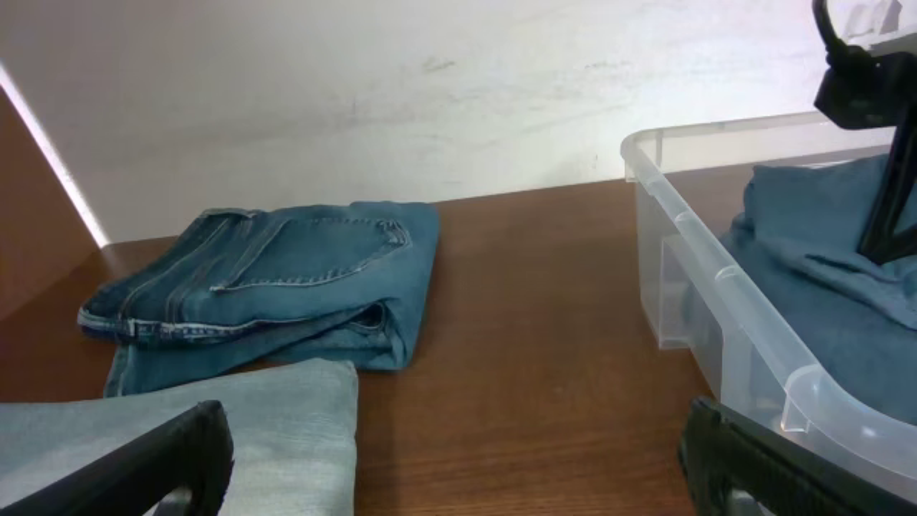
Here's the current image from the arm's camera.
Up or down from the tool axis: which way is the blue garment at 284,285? down
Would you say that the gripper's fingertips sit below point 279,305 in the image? yes
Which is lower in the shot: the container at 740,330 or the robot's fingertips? the robot's fingertips
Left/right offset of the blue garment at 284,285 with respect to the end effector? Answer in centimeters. 14.1 centimeters left
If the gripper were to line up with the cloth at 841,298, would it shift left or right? right
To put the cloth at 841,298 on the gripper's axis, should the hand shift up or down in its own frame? down
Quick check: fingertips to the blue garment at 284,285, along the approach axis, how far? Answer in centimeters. 25.4 centimeters
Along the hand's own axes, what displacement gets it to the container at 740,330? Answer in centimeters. 10.7 centimeters right, 3.0 centimeters down and 7.6 centimeters forward
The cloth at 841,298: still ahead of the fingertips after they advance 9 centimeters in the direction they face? yes
